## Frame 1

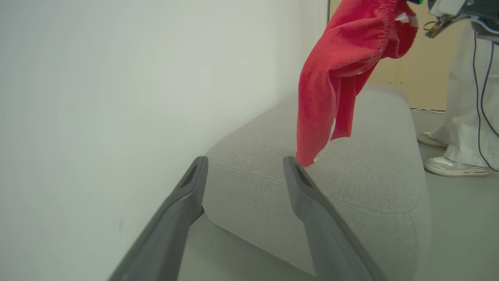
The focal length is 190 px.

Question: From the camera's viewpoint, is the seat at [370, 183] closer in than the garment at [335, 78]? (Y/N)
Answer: N.

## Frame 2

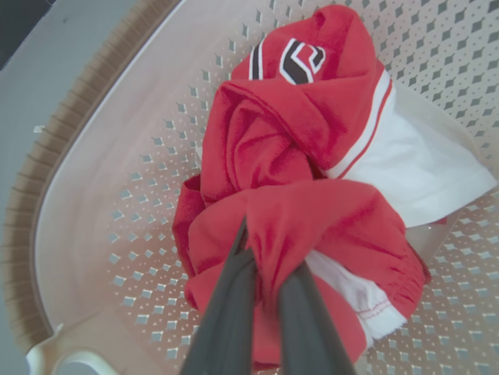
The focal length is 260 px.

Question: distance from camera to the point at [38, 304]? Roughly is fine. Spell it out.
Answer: One hundred twenty-seven millimetres.

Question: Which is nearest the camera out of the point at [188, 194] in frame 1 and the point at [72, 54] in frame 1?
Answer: The point at [188, 194] in frame 1.

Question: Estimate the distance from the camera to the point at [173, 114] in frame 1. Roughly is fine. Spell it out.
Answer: Five hundred seventy-five millimetres.

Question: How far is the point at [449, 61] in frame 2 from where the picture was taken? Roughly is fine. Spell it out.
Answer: One hundred forty-three millimetres.

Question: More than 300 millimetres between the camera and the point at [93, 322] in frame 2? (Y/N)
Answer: N.

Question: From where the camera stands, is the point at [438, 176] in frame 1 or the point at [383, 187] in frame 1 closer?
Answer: The point at [383, 187] in frame 1.

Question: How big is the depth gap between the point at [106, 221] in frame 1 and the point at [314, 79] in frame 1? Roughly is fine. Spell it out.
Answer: Two hundred fifty millimetres.

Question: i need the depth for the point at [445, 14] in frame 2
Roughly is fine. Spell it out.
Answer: One hundred twenty-seven millimetres.

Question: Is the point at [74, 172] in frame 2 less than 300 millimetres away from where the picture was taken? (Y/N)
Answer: Y.

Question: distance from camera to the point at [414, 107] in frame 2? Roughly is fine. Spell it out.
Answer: One hundred eighty-two millimetres.

